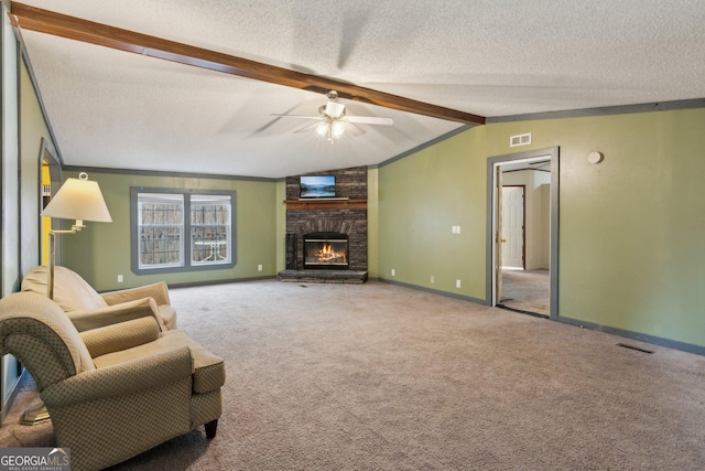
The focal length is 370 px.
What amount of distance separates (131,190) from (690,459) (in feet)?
25.5

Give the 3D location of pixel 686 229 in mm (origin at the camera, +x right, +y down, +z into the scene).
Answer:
(3277, -54, 3619)

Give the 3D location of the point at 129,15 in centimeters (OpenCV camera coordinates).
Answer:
(-148, -145, 245)

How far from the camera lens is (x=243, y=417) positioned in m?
2.34

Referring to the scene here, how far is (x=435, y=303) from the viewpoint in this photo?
18.3ft

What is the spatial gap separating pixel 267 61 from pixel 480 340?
133 inches

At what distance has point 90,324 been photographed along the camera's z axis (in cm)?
253

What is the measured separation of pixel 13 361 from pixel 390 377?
279cm

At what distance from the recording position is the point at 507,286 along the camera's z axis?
23.0 ft

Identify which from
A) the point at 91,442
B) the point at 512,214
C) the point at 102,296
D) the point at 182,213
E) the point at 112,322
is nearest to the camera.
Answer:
the point at 91,442

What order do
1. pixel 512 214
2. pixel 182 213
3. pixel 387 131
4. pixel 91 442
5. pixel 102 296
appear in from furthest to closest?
pixel 512 214, pixel 182 213, pixel 387 131, pixel 102 296, pixel 91 442

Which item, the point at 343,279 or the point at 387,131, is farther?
the point at 343,279

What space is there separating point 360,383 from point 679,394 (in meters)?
2.28

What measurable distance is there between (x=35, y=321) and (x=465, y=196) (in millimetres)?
5285

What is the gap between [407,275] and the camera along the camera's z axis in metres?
7.00

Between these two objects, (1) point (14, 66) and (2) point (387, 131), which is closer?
(1) point (14, 66)

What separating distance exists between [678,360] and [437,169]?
13.0 ft

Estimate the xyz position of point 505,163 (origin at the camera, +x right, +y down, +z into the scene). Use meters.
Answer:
(2.17, -1.02, 5.26)

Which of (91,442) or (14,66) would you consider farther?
(14,66)

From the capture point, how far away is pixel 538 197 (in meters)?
9.46

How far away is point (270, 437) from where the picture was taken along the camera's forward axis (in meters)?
2.12

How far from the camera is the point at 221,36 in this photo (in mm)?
2738

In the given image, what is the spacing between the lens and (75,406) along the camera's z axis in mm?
1649
